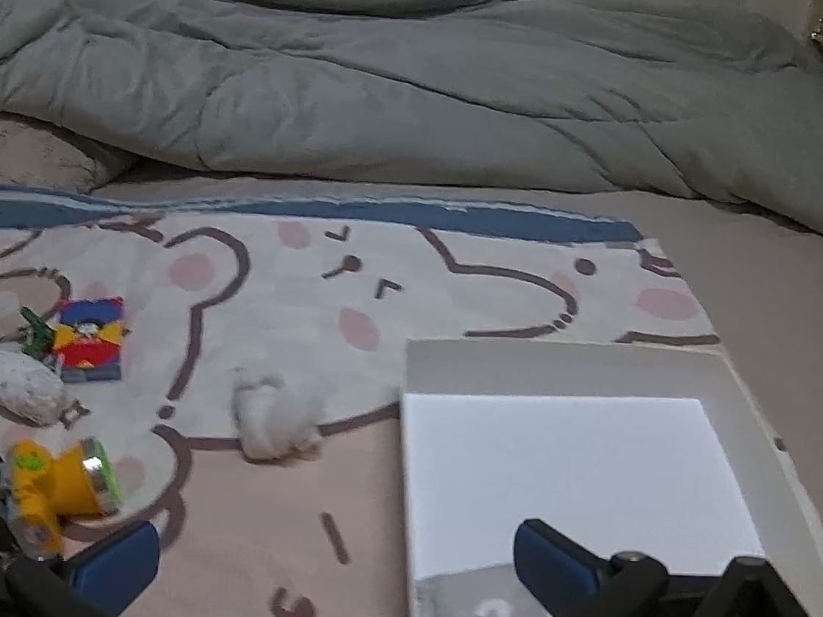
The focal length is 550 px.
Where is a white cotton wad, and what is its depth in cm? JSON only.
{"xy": [278, 417], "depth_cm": 34.6}
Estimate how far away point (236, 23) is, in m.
0.68
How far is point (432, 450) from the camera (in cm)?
36.5
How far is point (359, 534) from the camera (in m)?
0.32
